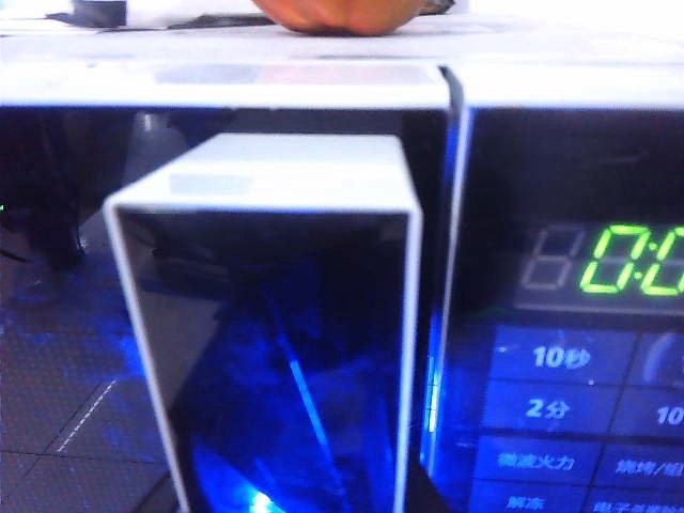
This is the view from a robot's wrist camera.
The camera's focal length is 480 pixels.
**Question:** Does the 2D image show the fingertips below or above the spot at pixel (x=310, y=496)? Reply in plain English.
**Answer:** In the 2D image, the fingertips are above the spot at pixel (x=310, y=496).

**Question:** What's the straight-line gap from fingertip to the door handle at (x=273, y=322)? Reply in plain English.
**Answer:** 49 millimetres away.

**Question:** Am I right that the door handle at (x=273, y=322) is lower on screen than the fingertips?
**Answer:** No.

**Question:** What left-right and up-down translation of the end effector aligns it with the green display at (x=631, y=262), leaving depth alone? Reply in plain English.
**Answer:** Correction is 61 millimetres to the right and 33 millimetres up.

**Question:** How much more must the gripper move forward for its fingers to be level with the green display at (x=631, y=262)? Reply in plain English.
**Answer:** Around 16 millimetres to go.

